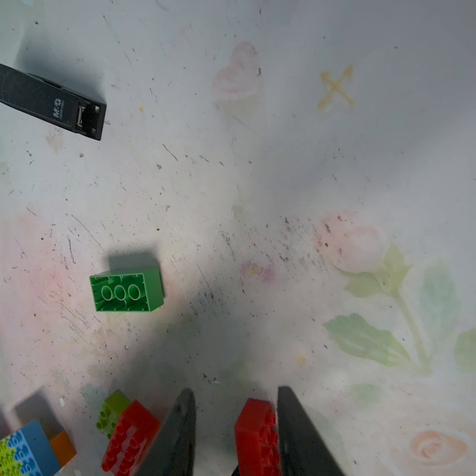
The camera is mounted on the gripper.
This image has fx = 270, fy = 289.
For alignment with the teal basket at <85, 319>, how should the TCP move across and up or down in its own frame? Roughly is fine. There isn't a teal basket in this view.
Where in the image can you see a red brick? <255, 436>
